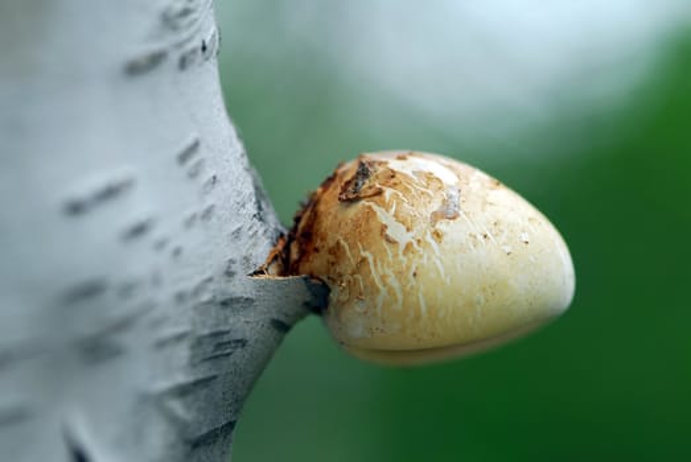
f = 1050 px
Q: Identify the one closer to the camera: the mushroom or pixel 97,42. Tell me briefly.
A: Pixel 97,42, by the look of it.
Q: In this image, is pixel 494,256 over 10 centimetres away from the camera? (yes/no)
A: Yes.
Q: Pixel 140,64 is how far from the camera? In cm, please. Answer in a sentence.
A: Pixel 140,64 sits about 14.5 centimetres away.
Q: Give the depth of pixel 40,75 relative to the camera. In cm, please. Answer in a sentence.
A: That's 13.6 centimetres.
